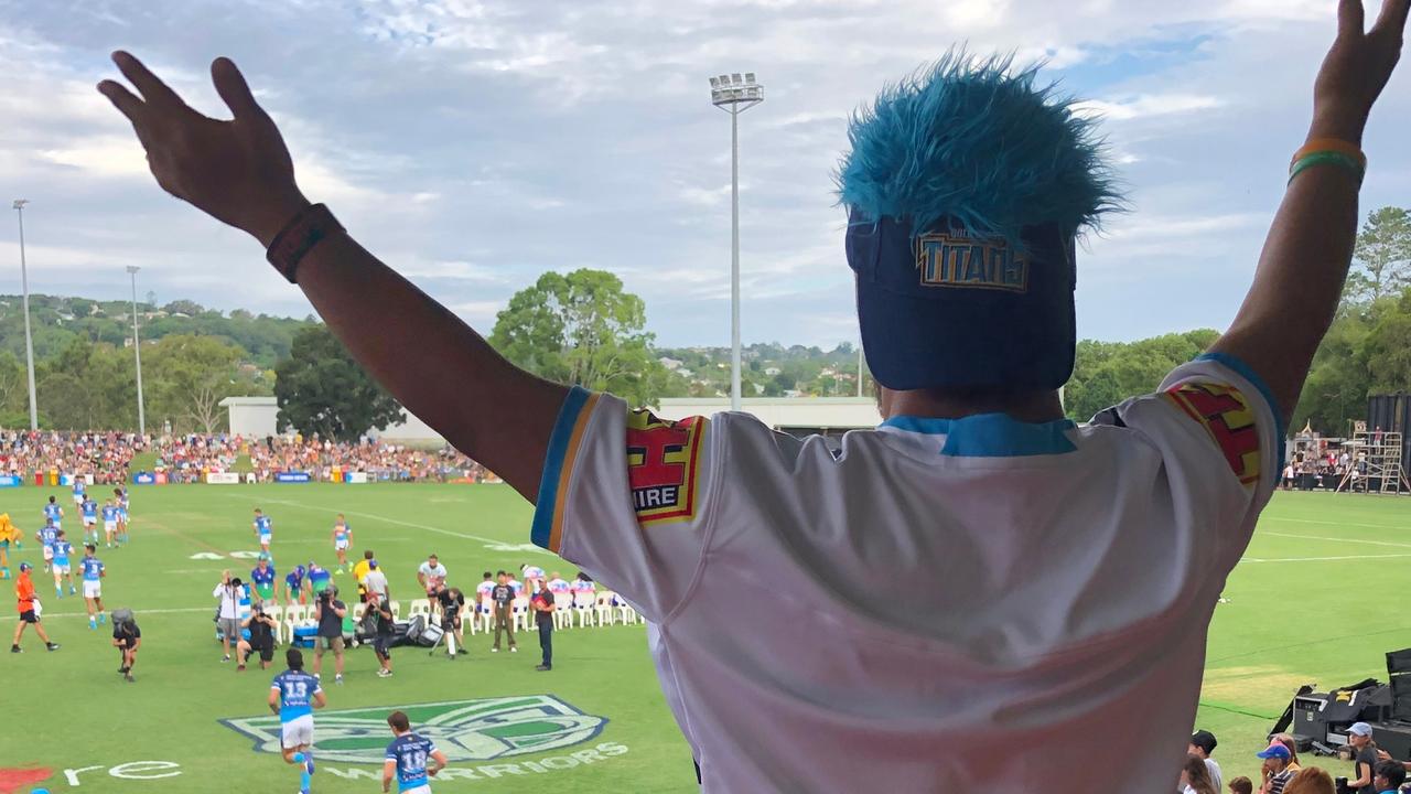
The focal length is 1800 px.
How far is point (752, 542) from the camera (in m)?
1.47
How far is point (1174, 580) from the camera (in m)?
1.50
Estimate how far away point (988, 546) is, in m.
1.49
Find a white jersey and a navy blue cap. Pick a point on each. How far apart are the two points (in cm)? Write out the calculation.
White jersey: pixel (967, 561), depth ≈ 149.2 cm
Navy blue cap: pixel (966, 307), depth ≈ 151.4 cm
Difference across the image ≈ 21.1 cm
Depth difference = 151.4 − 149.2 = 2.2 cm
Distance = √(difference across the image² + depth difference²) = √(21.1² + 2.2²) = 21.2 cm
